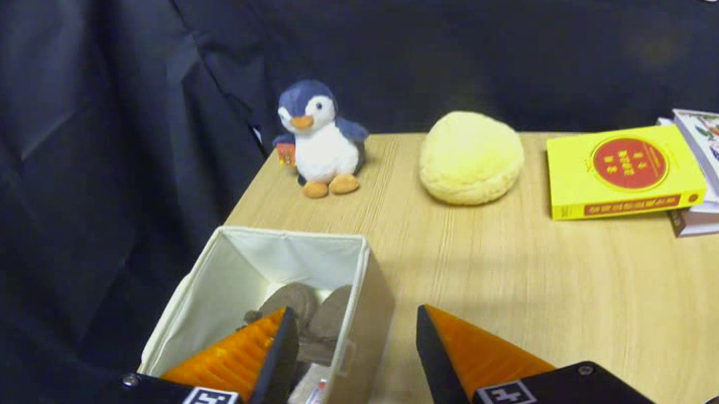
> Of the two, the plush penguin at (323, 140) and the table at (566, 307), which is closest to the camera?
the table
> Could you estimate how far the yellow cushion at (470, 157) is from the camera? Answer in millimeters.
442 millimeters
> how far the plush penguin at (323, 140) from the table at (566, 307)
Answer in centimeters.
46.7 centimeters
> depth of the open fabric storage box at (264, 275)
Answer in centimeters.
42.9 centimeters
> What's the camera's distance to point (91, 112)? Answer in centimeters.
56.7 centimeters
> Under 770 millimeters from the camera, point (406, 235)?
yep
